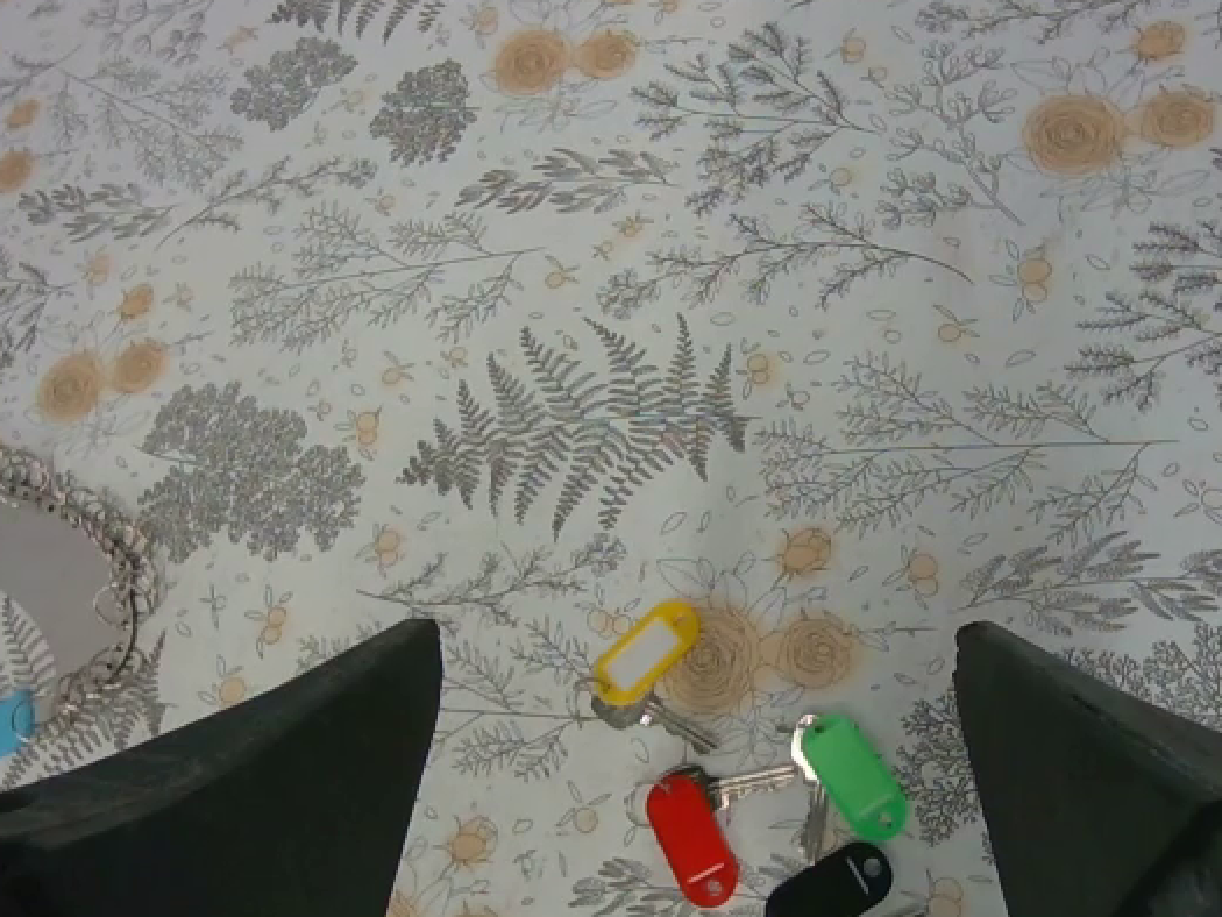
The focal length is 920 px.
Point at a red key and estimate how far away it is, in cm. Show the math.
Location: (678, 808)
Edges: (663, 777), (721, 902)
Size in pixels = sqrt((721 - 663)^2 + (902 - 777)^2) = 138 px
True size: about 4.8 cm
Distance from the camera = focal length * true size / size in pixels = 920 * 4.8 / 138 = 32.0 cm
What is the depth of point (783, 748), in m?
0.337
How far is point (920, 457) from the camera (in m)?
0.354
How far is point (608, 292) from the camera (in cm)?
40.5
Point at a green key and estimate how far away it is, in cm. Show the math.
Location: (839, 755)
Edges: (811, 724), (897, 831)
Size in pixels = sqrt((897 - 811)^2 + (831 - 724)^2) = 137 px
True size: about 4.7 cm
Distance from the camera = focal length * true size / size in pixels = 920 * 4.7 / 137 = 31.6 cm
